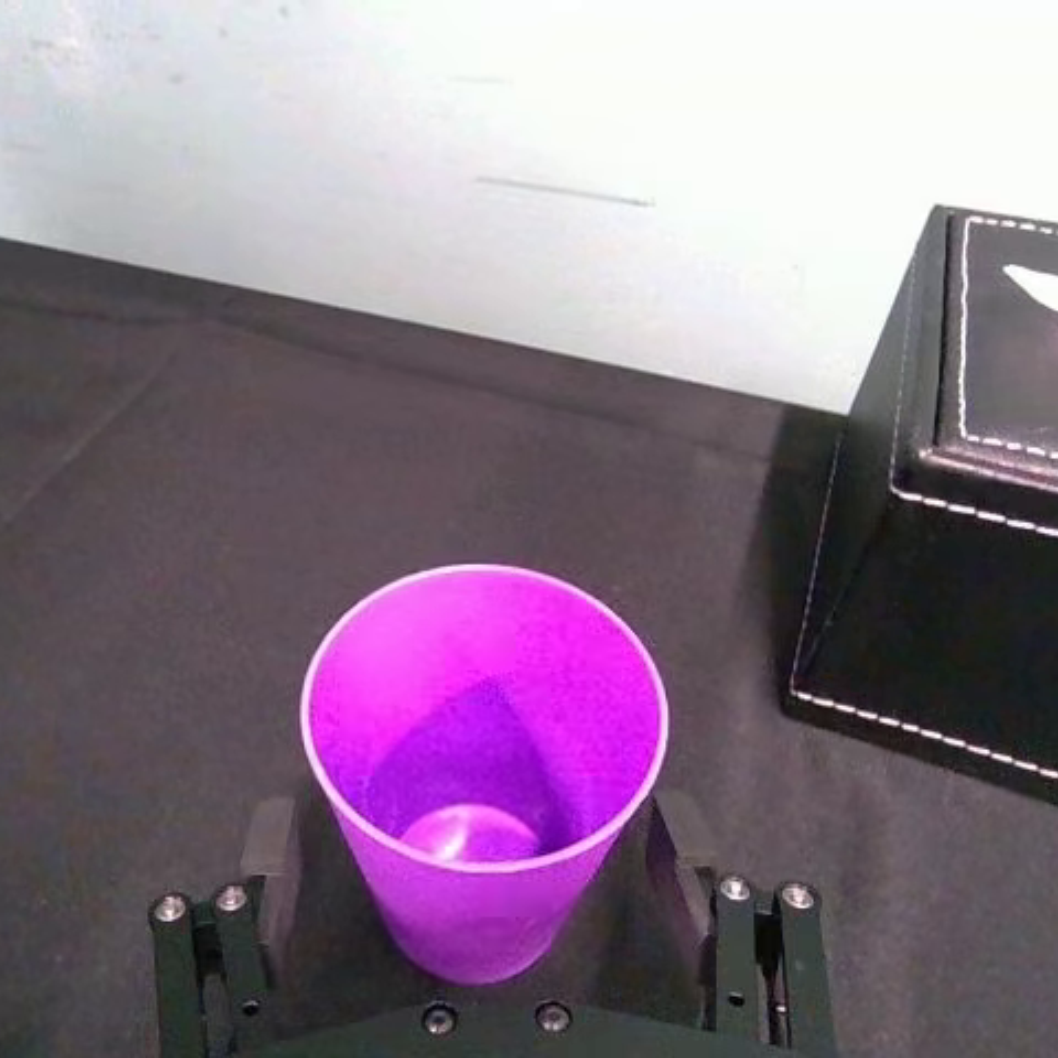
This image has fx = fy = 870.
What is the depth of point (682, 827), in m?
0.16
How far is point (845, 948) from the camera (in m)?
0.20
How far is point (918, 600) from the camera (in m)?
0.20
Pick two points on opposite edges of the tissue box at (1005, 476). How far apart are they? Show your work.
Actual size ~ 14.9 cm
Edge pixels: (949, 764), (1055, 225)
Apparent size = sqrt((1055 - 949)**2 + (764 - 225)**2) = 549 px
